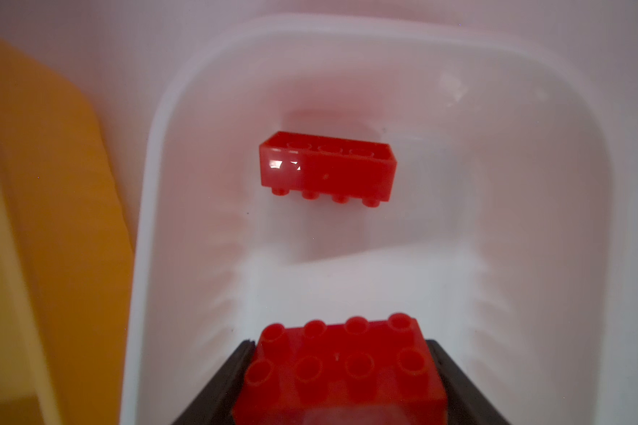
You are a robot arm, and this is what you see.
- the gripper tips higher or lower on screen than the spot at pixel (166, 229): lower
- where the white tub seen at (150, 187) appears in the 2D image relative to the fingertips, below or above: above
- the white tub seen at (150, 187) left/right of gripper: left
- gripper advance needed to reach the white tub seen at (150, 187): 1.8cm
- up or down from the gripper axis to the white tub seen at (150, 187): up
